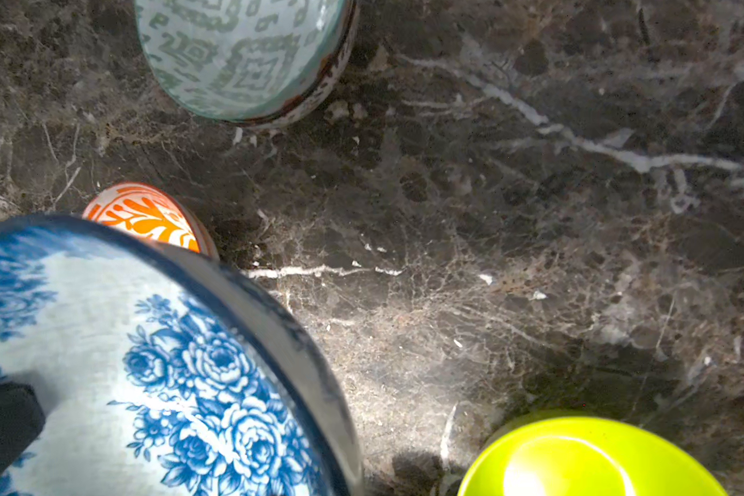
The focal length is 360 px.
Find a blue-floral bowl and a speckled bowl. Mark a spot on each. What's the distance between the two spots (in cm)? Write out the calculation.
Blue-floral bowl: pixel (181, 380), depth ≈ 13.6 cm
Speckled bowl: pixel (246, 39), depth ≈ 21.5 cm
Gap in the image plane ≈ 17.4 cm
Depth gap = 21.5 - 13.6 = 7.9 cm
Straight-line distance = sqrt(gap in the image plane^2 + depth gap^2) = sqrt(17.4^2 + 7.9^2) = 19.1 cm
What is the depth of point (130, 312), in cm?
12.6
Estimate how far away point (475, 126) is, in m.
0.208
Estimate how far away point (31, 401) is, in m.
0.124
